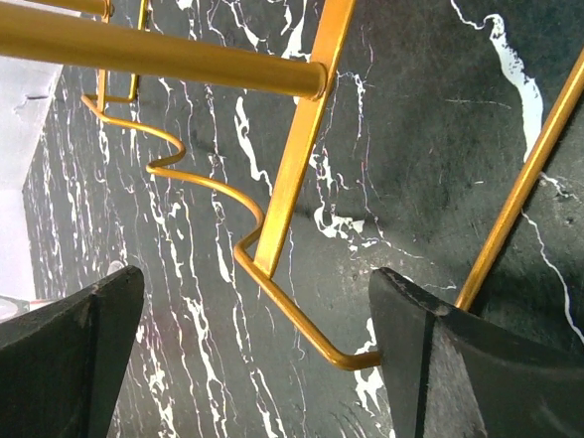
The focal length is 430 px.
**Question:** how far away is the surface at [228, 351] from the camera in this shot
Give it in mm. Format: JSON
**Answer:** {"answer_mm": 281}

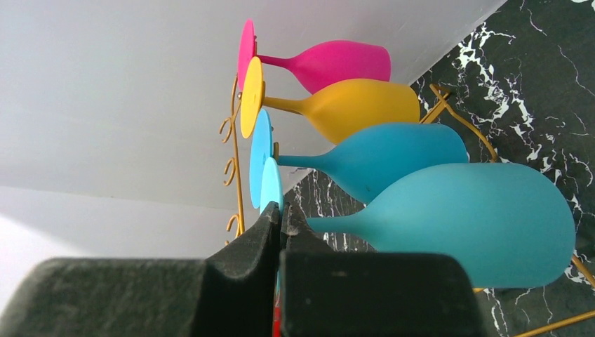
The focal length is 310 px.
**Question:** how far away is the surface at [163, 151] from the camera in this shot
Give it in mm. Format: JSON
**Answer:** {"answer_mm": 775}

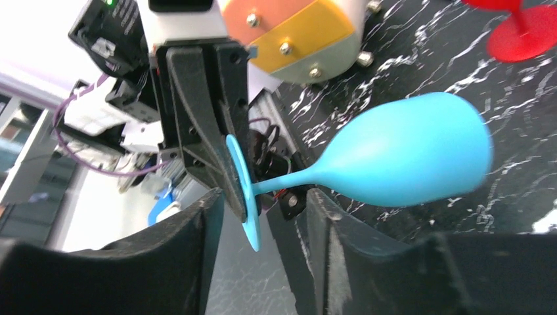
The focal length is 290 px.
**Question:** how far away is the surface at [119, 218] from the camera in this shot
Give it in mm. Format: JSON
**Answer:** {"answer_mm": 1423}

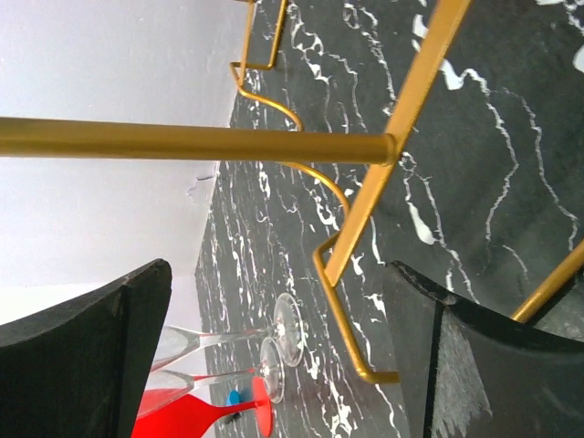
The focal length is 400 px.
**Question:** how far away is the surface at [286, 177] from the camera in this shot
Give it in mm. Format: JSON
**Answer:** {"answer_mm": 375}

